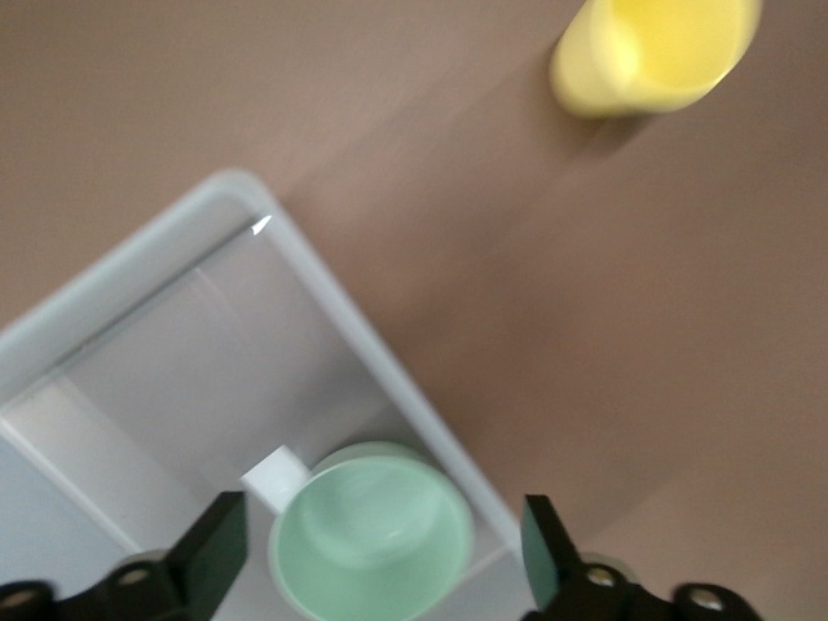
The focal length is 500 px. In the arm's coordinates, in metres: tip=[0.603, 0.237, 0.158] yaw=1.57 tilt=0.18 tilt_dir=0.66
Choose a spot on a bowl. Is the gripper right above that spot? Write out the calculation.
Bowl: at (377, 536)
Going straight down, the gripper lands at: (373, 355)
Gap right in the picture ≈ -0.003 m
Gap up in the picture ≈ -0.132 m
Picture right, in the arm's axes = (cos(yaw), sin(yaw)) = (cos(1.57), sin(1.57)) = (0.001, 1.000)
Picture up, in the arm's axes = (-sin(yaw), cos(yaw)) = (-1.000, 0.001)
Move = gap right × picture right + gap up × picture up = -0.003 × (0.001, 1.000) + (-0.132) × (-1.000, 0.001) = (0.132, -0.003) m
Goal = tip + move = (0.603, 0.237) + (0.132, -0.003) = (0.735, 0.234) m
Distance to move = √(0.132² + (-0.003)²) = 0.132 m
Lined up (within 0.02 m)? 0.132 ≥ 0.02, so no
